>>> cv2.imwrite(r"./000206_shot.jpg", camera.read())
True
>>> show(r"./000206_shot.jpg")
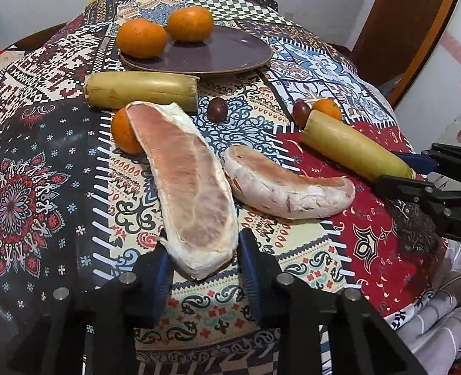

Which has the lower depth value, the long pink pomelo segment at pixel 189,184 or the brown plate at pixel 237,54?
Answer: the long pink pomelo segment
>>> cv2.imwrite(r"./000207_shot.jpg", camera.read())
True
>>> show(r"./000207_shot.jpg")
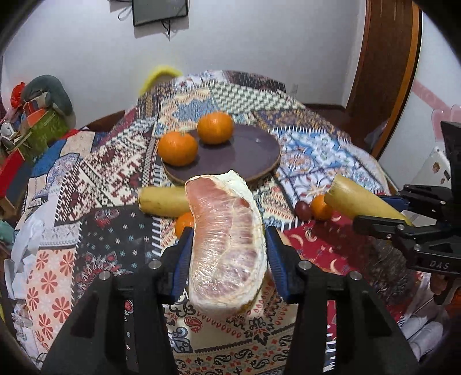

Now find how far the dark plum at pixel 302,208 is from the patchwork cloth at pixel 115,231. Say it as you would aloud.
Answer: nine inches
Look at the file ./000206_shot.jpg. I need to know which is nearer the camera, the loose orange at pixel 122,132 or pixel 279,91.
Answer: the loose orange at pixel 122,132
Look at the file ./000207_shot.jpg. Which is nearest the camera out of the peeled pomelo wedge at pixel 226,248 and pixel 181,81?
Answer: the peeled pomelo wedge at pixel 226,248
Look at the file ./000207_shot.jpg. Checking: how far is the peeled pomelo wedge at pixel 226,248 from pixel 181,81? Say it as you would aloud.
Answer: twenty-four inches
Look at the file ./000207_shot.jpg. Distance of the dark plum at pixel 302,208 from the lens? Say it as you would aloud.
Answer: eight inches
